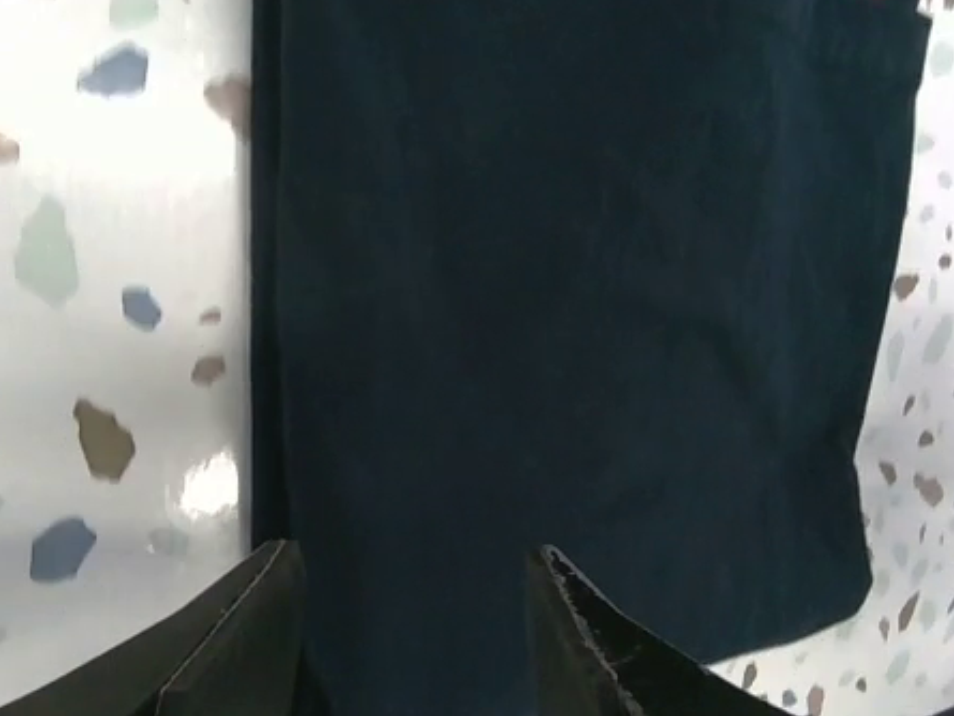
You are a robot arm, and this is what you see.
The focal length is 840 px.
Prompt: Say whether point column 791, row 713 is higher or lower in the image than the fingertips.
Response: Point column 791, row 713 is lower in the image.

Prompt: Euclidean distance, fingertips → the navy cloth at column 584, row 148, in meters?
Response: I'd put it at 0.143 m.

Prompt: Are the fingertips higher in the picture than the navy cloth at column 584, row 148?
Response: No.

